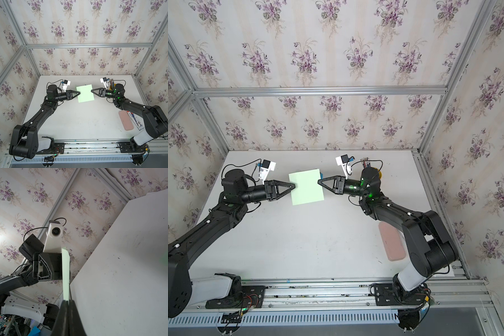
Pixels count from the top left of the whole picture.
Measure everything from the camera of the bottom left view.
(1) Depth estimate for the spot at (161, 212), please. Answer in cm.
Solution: That's 43.5 centimeters.
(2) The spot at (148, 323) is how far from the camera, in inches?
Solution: It's about 10.7 inches away.
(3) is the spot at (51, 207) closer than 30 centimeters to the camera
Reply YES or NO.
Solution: NO.
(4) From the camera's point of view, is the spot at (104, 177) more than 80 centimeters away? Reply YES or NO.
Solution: NO.
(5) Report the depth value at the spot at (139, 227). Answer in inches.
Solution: The spot at (139, 227) sits about 19.0 inches away.
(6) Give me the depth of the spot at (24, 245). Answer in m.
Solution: That's 0.277 meters.
